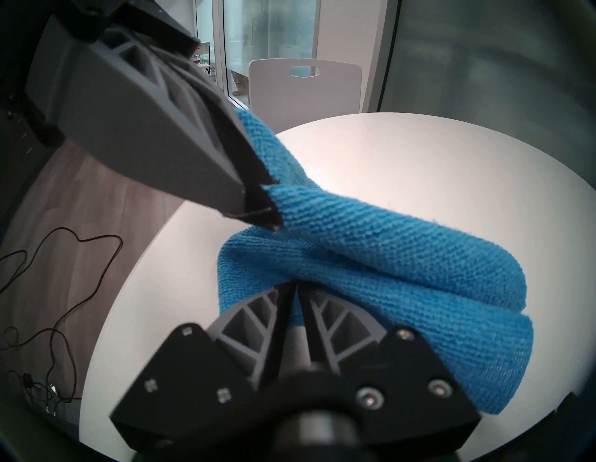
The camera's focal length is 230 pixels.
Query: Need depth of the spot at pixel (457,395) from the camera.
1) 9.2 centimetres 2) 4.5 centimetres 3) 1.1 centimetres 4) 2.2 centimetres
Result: 2
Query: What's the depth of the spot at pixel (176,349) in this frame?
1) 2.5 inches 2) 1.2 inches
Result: 1
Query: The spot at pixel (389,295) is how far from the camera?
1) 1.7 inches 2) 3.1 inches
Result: 2
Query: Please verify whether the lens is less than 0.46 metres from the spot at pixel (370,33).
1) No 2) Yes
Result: 1
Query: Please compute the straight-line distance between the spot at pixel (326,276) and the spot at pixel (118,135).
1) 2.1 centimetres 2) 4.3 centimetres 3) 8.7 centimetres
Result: 3
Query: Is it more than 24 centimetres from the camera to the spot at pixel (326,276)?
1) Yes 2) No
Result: 2
